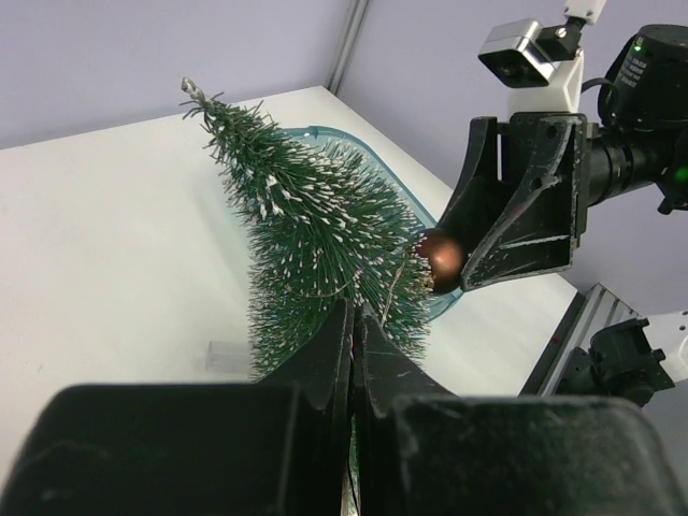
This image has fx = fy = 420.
An arrow in the image starts at the glossy brown ball ornament and ends at the tree. Ignoring vertical movement, which way does it point, right or left?
Left.
Would it be correct to say the tree sits farther from the lens than the glossy brown ball ornament?
No.
Someone says the glossy brown ball ornament is farther from the camera than the tree. Are they right?
Yes.
Reading the picture like a line of English text, which of the glossy brown ball ornament or the tree would you reach last?
The glossy brown ball ornament.
